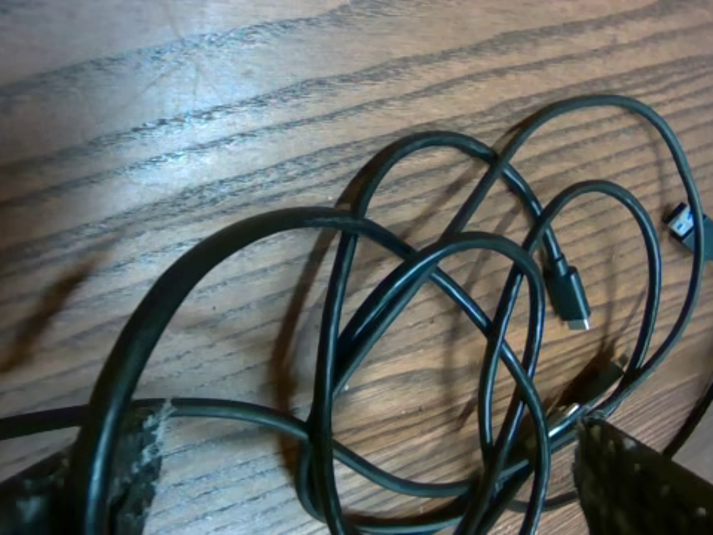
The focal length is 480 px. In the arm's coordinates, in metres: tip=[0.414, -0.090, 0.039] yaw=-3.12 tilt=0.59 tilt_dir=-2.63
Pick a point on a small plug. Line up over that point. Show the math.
Small plug: at (562, 277)
Spot straight below the gripper: (282, 359)
Offset right in the image ≈ 0.111 m
Offset up in the image ≈ 0.014 m
Image right, in the arm's axes = (cos(yaw), sin(yaw)) = (cos(-3.12), sin(-3.12)) = (-1.000, -0.022)
Image up, in the arm's axes = (-sin(yaw), cos(yaw)) = (0.022, -1.000)
Move = offset right × image right + offset up × image up = 0.111 × (-1.000, -0.022) + 0.014 × (0.022, -1.000) = (-0.111, -0.016) m
Target = tip + move = (0.414, -0.090) + (-0.111, -0.016) = (0.303, -0.106) m
Length of the move = √((-0.111)² + (-0.016)²) = 0.112 m
Lined up to begin with (within 0.02 m)? 0.112 ≥ 0.02, so no
